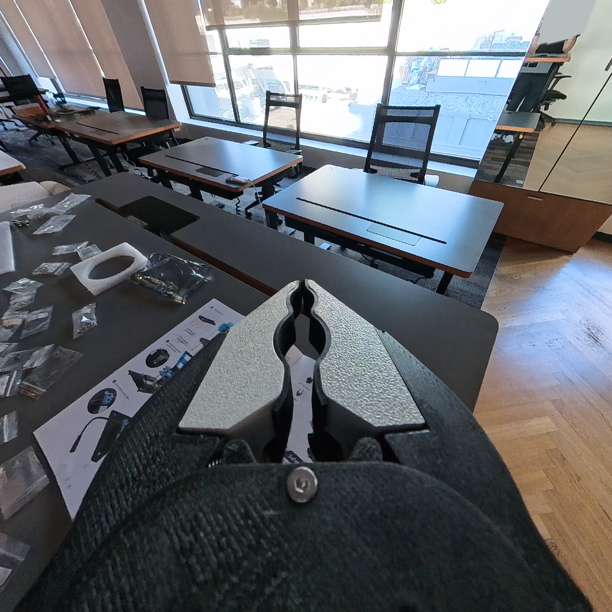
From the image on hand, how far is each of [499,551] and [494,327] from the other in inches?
17.69

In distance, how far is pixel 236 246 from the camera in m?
0.582

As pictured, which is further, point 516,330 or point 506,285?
point 506,285

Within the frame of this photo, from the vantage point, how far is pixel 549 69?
168.5cm

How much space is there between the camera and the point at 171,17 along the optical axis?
3.556 m

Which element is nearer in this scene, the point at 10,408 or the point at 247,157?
the point at 10,408

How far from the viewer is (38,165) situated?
4.129 meters

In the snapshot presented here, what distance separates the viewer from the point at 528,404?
132.5 centimetres

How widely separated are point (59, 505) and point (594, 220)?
3077mm

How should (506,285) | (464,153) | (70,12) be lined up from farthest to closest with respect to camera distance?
1. (70,12)
2. (464,153)
3. (506,285)

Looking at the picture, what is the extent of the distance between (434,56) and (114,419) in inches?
139.93

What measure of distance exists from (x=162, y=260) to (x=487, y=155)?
2631 mm

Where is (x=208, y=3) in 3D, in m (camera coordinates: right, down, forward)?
(-1.242, -3.851, 3.264)

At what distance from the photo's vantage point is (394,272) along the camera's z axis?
207.5cm

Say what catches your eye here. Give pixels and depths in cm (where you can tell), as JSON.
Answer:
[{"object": "plastic bag", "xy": [172, 276], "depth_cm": 48.4}, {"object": "foam block", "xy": [109, 270], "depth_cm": 53.7}, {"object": "windows", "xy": [341, 83]}, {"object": "dark desk", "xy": [414, 317], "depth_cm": 42.3}]

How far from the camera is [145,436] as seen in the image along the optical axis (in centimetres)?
6.2

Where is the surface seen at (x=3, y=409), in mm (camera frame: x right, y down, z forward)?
(-400, 137, 340)

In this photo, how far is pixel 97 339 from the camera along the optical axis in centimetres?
41.4
